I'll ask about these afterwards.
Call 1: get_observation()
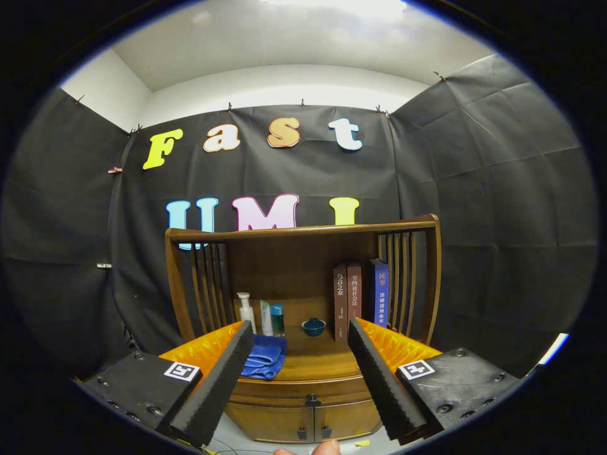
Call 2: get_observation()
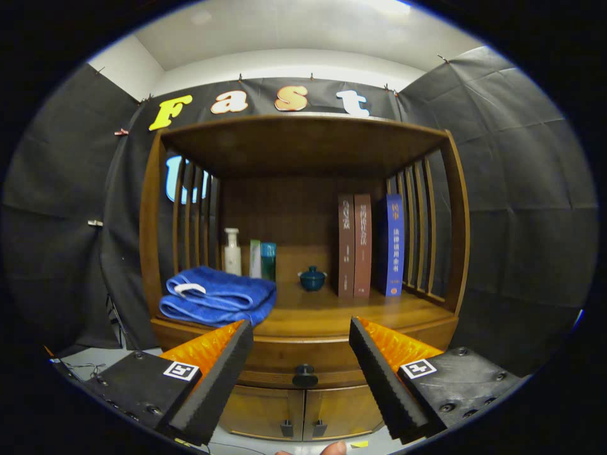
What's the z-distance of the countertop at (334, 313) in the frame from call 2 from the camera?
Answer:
353 mm
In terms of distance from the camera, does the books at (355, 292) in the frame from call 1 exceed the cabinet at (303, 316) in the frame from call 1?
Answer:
No
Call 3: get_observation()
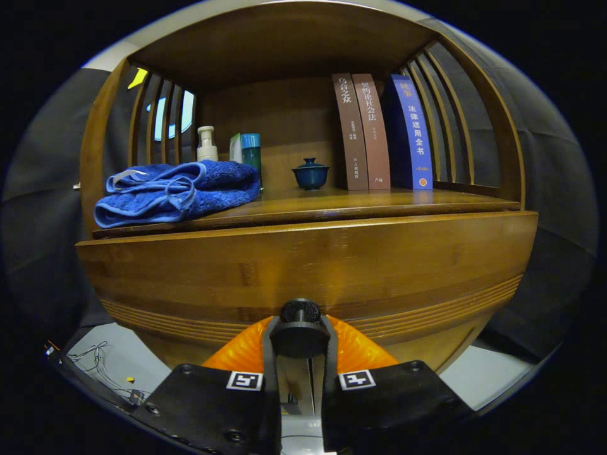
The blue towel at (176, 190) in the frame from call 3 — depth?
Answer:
159 mm
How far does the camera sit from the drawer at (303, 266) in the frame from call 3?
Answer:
129 mm
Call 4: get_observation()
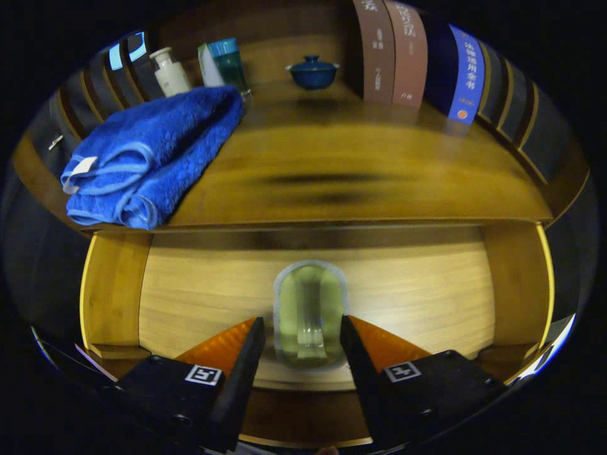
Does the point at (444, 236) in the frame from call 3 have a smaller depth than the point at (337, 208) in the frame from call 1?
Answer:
Yes
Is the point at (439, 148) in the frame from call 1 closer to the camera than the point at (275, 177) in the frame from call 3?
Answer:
No
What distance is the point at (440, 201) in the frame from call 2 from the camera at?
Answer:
839 mm
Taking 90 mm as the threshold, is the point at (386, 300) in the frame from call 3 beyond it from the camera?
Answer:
Yes
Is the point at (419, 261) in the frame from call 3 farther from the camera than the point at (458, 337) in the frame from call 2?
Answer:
No
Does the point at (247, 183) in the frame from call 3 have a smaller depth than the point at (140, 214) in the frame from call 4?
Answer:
No
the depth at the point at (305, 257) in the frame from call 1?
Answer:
692 mm
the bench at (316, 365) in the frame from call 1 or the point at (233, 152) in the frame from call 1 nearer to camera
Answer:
The bench at (316, 365) in the frame from call 1
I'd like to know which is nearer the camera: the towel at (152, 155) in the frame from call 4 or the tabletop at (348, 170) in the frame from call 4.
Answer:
The towel
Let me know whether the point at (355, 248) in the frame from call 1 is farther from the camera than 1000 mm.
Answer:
No
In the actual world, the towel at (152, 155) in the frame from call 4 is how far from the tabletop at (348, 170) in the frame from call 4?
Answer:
134 mm
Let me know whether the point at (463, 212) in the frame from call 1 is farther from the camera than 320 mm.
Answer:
Yes
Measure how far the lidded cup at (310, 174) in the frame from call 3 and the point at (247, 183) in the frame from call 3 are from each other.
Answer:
136 mm
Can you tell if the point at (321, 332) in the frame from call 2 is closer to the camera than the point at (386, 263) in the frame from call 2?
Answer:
Yes
